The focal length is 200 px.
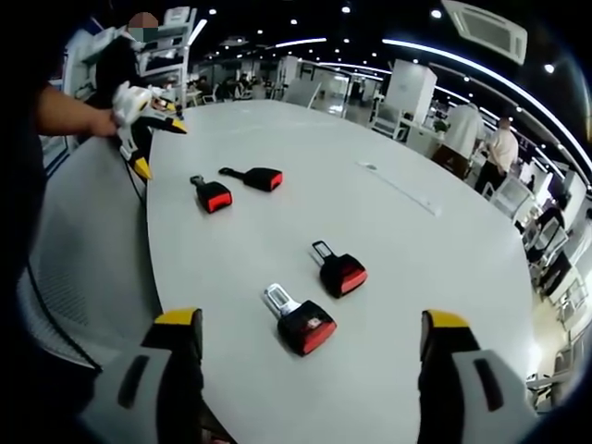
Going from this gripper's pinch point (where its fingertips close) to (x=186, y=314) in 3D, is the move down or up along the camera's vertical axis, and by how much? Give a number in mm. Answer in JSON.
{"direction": "up", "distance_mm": 22}

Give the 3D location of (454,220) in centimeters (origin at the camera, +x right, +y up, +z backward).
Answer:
(42.6, 1.9, -42.7)

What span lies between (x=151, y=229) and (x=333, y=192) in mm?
368

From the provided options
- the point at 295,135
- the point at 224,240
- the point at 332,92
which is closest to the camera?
the point at 224,240

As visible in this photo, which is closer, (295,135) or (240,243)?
(240,243)

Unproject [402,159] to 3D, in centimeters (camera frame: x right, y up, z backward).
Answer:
(42.9, 28.9, -72.3)

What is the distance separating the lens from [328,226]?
1.085ft

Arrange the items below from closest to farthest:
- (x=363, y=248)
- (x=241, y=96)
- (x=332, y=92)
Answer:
(x=363, y=248), (x=241, y=96), (x=332, y=92)

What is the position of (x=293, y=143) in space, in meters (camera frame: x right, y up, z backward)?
(-0.029, 0.282, -0.619)

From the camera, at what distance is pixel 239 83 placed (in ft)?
13.258

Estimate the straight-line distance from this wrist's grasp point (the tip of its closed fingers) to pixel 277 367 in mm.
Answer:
91

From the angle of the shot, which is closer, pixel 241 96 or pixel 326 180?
pixel 326 180

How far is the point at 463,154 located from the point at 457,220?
2361mm

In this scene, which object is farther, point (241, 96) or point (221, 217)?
point (241, 96)

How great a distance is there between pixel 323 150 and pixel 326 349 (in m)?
0.577

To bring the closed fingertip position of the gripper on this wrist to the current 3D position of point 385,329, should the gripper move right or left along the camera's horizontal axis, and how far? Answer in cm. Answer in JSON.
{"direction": "right", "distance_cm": 9.8}

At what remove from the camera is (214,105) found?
1.246 metres

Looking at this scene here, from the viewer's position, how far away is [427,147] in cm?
237.3

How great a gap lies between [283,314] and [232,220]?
0.179 metres

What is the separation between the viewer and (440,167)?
2.628ft

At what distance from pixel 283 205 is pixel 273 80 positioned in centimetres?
574.3

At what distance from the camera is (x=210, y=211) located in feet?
1.010

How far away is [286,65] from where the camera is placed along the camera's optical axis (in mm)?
4199

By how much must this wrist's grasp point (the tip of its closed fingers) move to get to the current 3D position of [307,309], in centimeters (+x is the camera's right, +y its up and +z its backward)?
(0.1, -2.3, -6.6)

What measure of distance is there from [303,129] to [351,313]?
0.781 meters

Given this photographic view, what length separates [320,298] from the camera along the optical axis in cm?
22.9

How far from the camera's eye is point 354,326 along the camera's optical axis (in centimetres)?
20.4
